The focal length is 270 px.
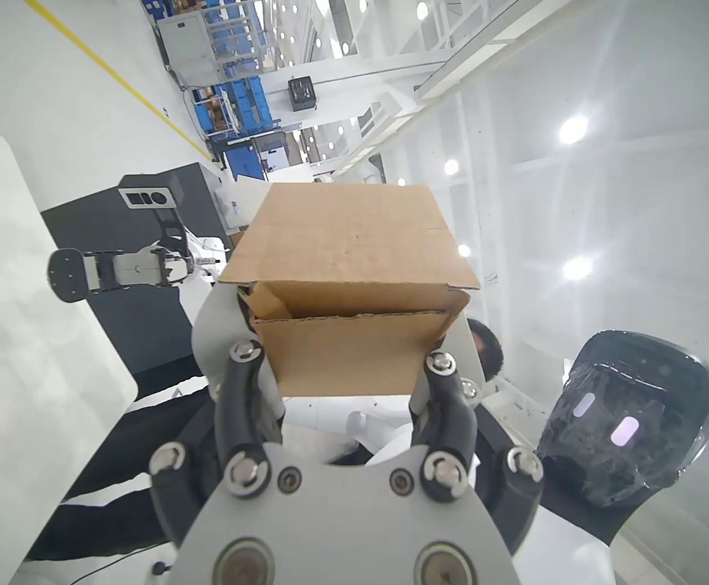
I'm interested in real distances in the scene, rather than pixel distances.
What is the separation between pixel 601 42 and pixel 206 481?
5.796m

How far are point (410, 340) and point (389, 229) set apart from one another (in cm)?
4.4

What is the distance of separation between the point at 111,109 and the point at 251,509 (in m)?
3.331

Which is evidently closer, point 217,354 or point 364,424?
point 217,354

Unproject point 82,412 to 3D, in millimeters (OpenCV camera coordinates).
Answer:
(-477, 211, 443)

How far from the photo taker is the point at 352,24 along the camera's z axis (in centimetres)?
557.7

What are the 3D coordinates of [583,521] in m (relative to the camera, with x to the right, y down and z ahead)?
(0.270, 0.256, 0.267)

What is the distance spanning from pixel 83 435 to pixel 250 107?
7.059 metres

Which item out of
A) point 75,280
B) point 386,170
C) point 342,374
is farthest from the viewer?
point 386,170

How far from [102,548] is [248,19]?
685.7 cm

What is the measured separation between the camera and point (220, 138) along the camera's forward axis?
5.745m

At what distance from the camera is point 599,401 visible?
0.996 feet

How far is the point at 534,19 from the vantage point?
347.6cm

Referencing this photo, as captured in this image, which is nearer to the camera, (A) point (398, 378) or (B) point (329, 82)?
(A) point (398, 378)

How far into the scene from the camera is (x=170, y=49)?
3.980 metres

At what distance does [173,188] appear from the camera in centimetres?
32.4

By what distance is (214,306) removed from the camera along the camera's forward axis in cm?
9.1

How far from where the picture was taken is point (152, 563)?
1125mm

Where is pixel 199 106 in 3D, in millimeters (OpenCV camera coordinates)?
(-3056, -3946, 5258)

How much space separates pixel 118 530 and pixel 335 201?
3.398 ft

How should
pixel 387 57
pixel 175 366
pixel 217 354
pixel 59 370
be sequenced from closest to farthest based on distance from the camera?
pixel 217 354
pixel 59 370
pixel 175 366
pixel 387 57

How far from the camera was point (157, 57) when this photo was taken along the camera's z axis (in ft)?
12.439
